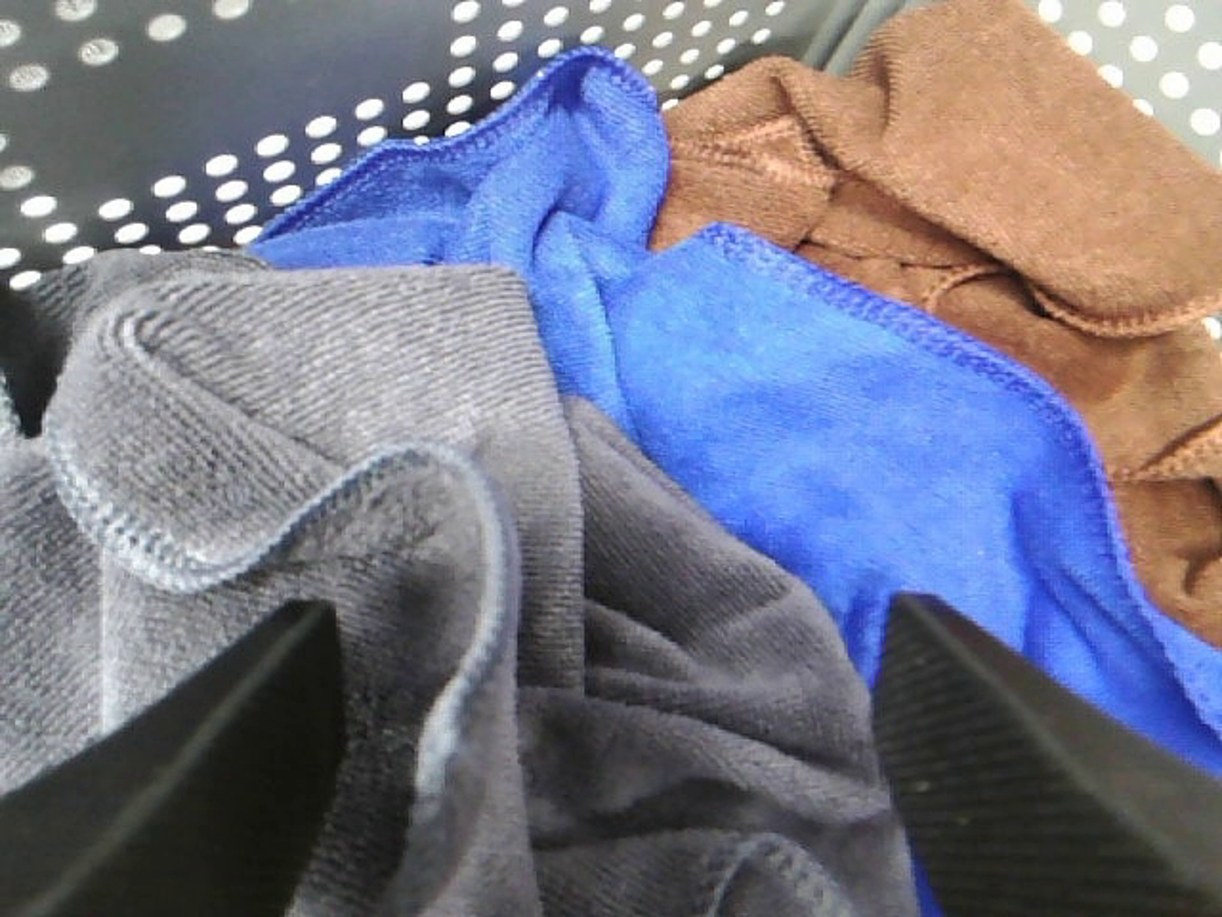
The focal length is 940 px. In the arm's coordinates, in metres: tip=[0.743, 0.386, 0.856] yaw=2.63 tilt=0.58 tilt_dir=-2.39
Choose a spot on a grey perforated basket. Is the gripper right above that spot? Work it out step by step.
Grey perforated basket: pixel (163, 123)
Going straight down, the gripper lands at: (551, 646)
Gap right in the image ≈ -0.069 m
Gap up in the image ≈ 0.086 m
Image right, in the arm's axes = (cos(yaw), sin(yaw)) = (cos(2.63), sin(2.63)) = (-0.872, 0.490)
Image up, in the arm's axes = (-sin(yaw), cos(yaw)) = (-0.490, -0.872)
Move = gap right × image right + gap up × image up = -0.069 × (-0.872, 0.490) + 0.086 × (-0.490, -0.872) = (0.018, -0.109) m
Target = tip + move = (0.743, 0.386) + (0.018, -0.109) = (0.761, 0.277) m
Length of the move = √(0.018² + (-0.109)²) = 0.110 m
Lined up (within 0.02 m)? 0.110 ≥ 0.02, so no
